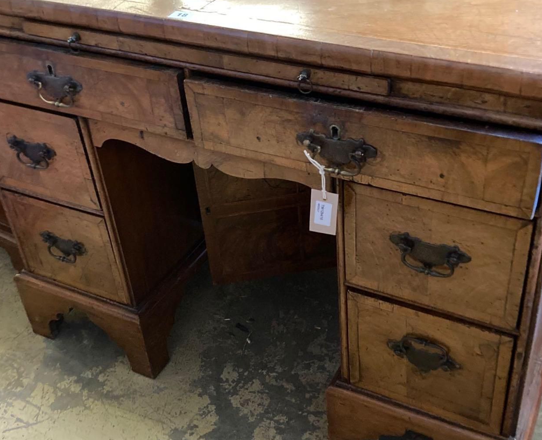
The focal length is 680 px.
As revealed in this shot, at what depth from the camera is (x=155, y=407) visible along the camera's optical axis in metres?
1.54

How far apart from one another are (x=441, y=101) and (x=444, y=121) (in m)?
0.03

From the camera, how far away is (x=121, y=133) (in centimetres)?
123

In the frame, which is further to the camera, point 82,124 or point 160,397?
point 160,397

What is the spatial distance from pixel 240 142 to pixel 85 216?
0.49m

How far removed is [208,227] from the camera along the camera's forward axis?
5.16 ft

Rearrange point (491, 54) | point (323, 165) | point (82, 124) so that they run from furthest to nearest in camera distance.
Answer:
point (82, 124) → point (323, 165) → point (491, 54)

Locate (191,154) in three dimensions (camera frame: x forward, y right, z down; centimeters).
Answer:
(117, -13, -11)

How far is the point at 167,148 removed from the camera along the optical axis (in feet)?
3.91

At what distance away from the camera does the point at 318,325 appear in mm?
1704

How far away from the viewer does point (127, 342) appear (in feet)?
5.17

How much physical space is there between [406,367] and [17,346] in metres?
1.03

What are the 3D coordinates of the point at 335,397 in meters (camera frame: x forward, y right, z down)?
(1.31, 0.12, 0.34)

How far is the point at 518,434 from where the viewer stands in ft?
3.84

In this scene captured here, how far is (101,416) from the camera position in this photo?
1536 mm

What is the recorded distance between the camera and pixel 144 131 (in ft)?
3.93

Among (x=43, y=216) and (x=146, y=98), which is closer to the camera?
(x=146, y=98)

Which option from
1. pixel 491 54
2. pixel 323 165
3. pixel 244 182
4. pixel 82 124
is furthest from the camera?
pixel 244 182

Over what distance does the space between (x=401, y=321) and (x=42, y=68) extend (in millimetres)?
767

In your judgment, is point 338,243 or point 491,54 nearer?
point 491,54

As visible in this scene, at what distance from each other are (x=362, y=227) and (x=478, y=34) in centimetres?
34

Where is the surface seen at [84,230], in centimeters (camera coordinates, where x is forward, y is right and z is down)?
(145, -39, 2)

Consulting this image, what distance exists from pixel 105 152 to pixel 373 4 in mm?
598
